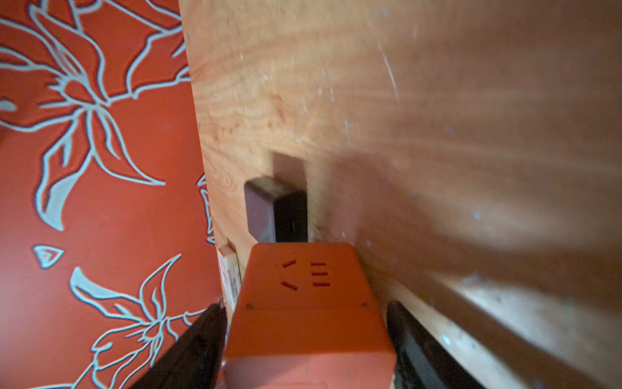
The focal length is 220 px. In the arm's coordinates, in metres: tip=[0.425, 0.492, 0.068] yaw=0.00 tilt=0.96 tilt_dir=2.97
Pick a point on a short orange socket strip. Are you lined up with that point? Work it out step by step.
Short orange socket strip: pixel (309, 336)
Where the gripper would land if lowered straight down: (371, 275)
Error right in the picture ≈ 0.017 m, ignoring height (the point only appears left of the landing spot because of the viewpoint)
Error up in the picture ≈ 0.013 m, ignoring height (the point only appears below the landing spot because of the viewpoint)
Picture right, in the arm's axes = (cos(yaw), sin(yaw)) = (cos(0.00), sin(0.00)) = (1.000, 0.000)
Picture up, in the arm's axes = (-sin(yaw), cos(yaw)) = (0.000, 1.000)
Move = error right × picture right + error up × picture up = 0.017 × (1.000, 0.000) + 0.013 × (0.000, 1.000) = (0.017, 0.013) m
Goal = tip + move = (0.425, 0.492) + (0.017, 0.013) = (0.442, 0.505) m
Length of the move = √(0.017² + 0.013²) = 0.021 m
Lined up (within 0.02 m)? 0.021 ≥ 0.02, so no
